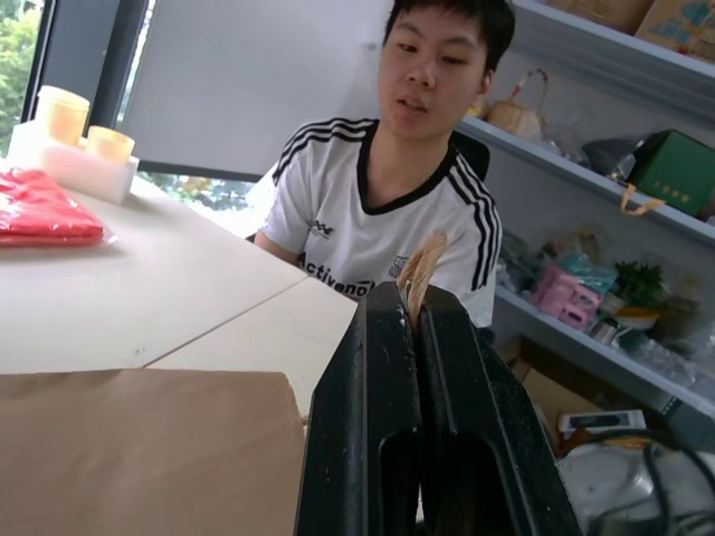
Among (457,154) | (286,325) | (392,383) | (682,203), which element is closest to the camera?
(392,383)

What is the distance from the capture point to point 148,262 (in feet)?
1.72

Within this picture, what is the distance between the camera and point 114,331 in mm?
392

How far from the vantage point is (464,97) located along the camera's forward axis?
2.114 feet

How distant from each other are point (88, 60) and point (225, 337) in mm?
789

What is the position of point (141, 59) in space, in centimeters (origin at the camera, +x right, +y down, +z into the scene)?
(-45.4, -43.3, 91.1)

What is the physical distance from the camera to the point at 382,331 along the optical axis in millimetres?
71

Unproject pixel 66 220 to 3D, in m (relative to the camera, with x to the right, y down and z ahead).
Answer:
(-0.315, -0.049, 0.469)

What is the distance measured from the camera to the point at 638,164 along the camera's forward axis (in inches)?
55.84

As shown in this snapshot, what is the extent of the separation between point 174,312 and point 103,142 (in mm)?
305

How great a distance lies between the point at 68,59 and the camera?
0.91 m

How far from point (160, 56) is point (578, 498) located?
1.06 m

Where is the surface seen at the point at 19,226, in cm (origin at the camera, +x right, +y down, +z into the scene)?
(-32.8, -3.9, 42.0)

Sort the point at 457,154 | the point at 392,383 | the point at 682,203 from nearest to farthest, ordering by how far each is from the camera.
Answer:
1. the point at 392,383
2. the point at 457,154
3. the point at 682,203

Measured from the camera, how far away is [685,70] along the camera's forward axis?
1.21m

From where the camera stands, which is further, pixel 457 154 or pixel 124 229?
pixel 457 154

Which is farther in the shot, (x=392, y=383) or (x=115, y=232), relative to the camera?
(x=115, y=232)

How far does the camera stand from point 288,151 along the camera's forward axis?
2.688 feet

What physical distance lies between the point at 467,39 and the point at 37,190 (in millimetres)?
565

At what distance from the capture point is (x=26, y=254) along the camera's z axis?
43.2 centimetres

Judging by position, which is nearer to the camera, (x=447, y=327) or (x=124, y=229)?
(x=447, y=327)

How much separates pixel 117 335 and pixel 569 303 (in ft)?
4.80

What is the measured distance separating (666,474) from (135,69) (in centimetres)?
106.6
